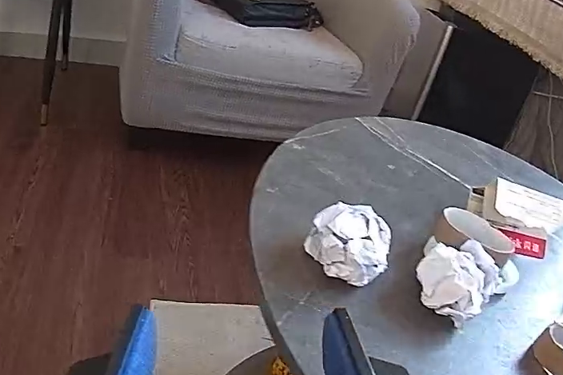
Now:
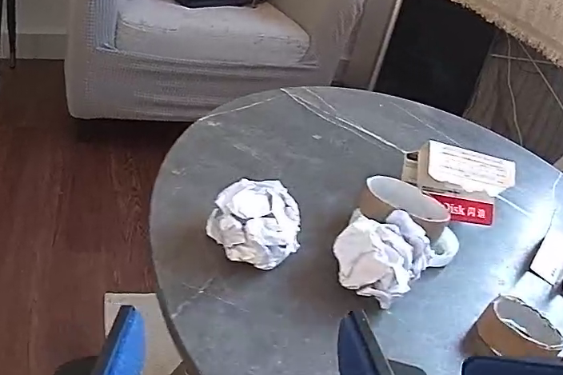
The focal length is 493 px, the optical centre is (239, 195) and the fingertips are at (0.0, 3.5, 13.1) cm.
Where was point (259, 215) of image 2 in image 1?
[358, 236]
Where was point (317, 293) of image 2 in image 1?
[401, 310]
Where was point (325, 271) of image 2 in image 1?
[407, 291]
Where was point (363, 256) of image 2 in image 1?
[445, 279]
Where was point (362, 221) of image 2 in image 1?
[442, 248]
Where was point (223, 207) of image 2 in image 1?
[322, 227]
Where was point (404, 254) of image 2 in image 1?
[478, 280]
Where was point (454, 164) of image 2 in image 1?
[518, 201]
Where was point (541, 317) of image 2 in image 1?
out of view
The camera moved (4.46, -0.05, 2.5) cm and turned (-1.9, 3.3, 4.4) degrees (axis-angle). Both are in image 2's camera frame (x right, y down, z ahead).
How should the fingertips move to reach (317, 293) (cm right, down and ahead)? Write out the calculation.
Match in image 1: (401, 310)
Lens distortion: too large to triangulate
Estimated depth ≈ 27.2 cm
Right of the camera = (x − centre x) × depth / focal length = (317 − 239) × 27.2 / 493 = 4.3 cm
Down from the camera = (y − centre y) × depth / focal length = (293 − 195) × 27.2 / 493 = 5.4 cm
From the fingertips = (right, down, depth) − fingertips = (4.3, 5.4, 27.2) − (0.0, 3.5, 13.1) = (4.3, 1.9, 14.1) cm
Would the fingertips close on that exact spot? no
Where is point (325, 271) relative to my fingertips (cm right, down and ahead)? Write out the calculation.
Match in image 1: (407, 291)
Lens distortion: too large to triangulate
Estimated depth ≈ 28.7 cm
Right of the camera = (x − centre x) × depth / focal length = (325 − 239) × 28.7 / 493 = 5.0 cm
Down from the camera = (y − centre y) × depth / focal length = (271 − 195) × 28.7 / 493 = 4.4 cm
From the fingertips = (right, down, depth) − fingertips = (5.0, 4.4, 28.7) − (0.0, 3.5, 13.1) = (5.0, 0.9, 15.6) cm
Would the fingertips close on that exact spot? no
